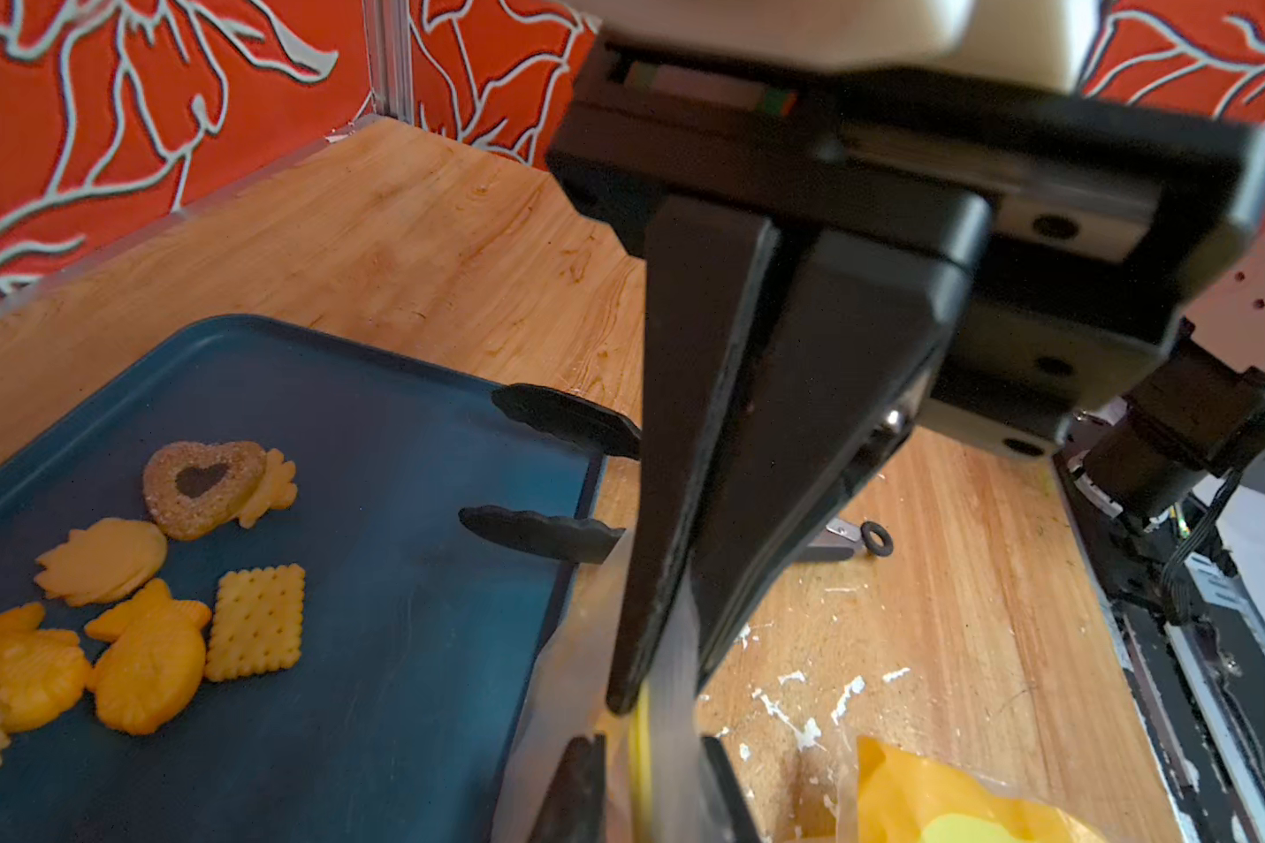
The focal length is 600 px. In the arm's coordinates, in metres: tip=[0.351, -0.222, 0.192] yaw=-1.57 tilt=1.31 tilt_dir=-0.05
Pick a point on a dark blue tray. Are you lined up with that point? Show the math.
Dark blue tray: at (273, 839)
Going straight down, the gripper lands at: (653, 765)
Gap right in the picture ≈ -0.108 m
Gap up in the picture ≈ 0.028 m, after correcting for the viewing angle (in raw pixels, the point is below the landing spot)
Picture right, in the arm's axes = (cos(yaw), sin(yaw)) = (cos(-1.57), sin(-1.57)) = (0.001, -1.000)
Picture up, in the arm's axes = (-sin(yaw), cos(yaw)) = (1.000, 0.001)
Move = gap right × picture right + gap up × picture up = -0.108 × (0.001, -1.000) + 0.028 × (1.000, 0.001) = (0.028, 0.108) m
Target = tip + move = (0.351, -0.222) + (0.028, 0.108) = (0.379, -0.114) m
Distance to move = √(0.028² + 0.108²) = 0.112 m
Lined up (within 0.02 m)? 0.112 ≥ 0.02, so no
